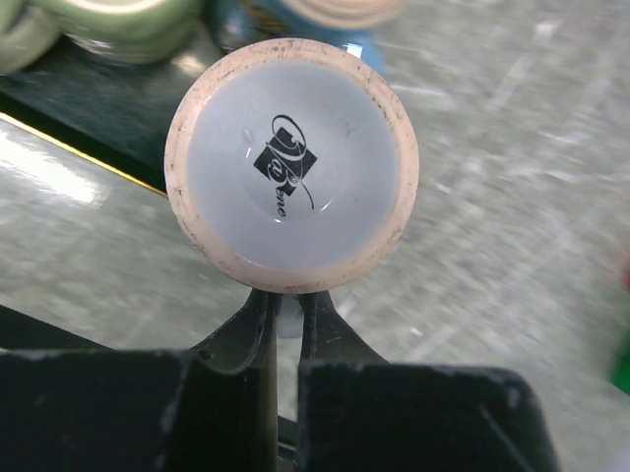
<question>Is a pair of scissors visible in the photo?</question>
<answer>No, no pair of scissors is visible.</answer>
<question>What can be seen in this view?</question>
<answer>Black gripper fingers, a round object with a pale base and logo, blurred green and blue round items, a dark gold-edged surface, a mottled grey surface, and partial red and green items.</answer>
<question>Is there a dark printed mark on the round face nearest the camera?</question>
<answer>Yes, there is a dark printed mark on it.</answer>
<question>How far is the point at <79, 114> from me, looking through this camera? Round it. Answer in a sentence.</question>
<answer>The point at <79, 114> sits about 9 inches away.</answer>
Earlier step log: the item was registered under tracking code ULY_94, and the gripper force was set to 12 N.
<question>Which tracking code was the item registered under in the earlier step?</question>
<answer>The item was registered under tracking code ULY_94.</answer>
